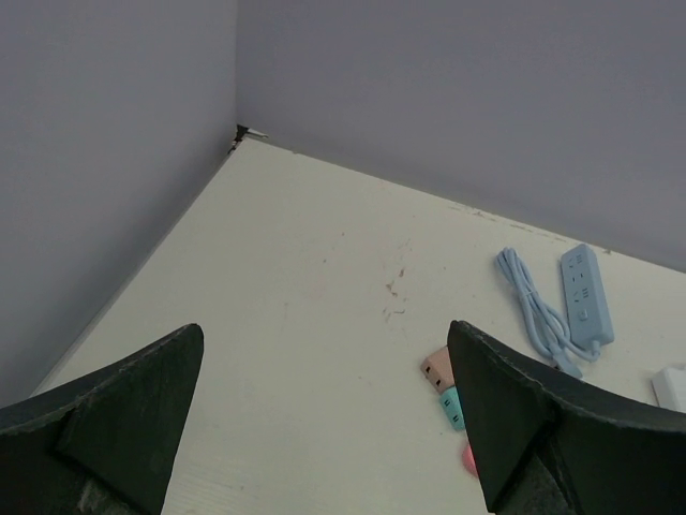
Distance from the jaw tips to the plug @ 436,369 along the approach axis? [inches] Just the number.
5.3
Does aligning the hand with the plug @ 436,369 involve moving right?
yes
